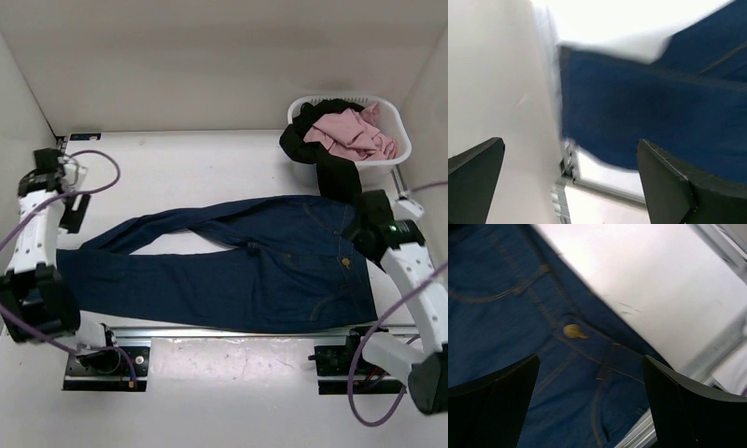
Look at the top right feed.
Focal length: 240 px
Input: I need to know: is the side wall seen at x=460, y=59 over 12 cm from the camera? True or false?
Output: True
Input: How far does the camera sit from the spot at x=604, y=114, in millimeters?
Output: Approx. 327 mm
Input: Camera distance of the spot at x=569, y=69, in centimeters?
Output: Approx. 31.7 cm
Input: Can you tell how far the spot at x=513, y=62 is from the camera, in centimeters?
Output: Approx. 32.6 cm
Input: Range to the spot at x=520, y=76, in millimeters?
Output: Approx. 342 mm
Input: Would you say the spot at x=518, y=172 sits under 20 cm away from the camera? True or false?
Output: False
